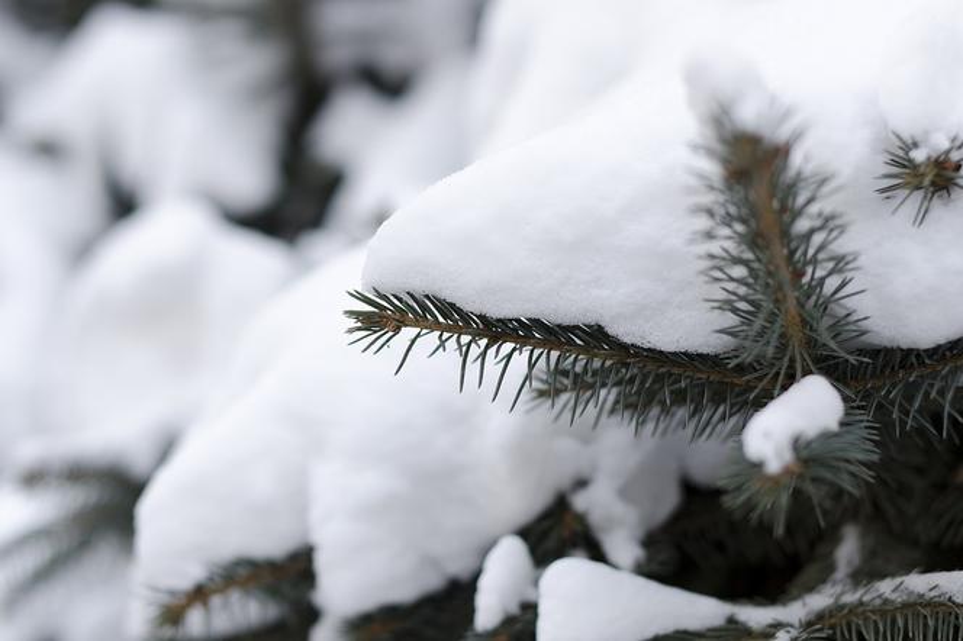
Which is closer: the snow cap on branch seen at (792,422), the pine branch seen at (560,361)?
The snow cap on branch is nearer.

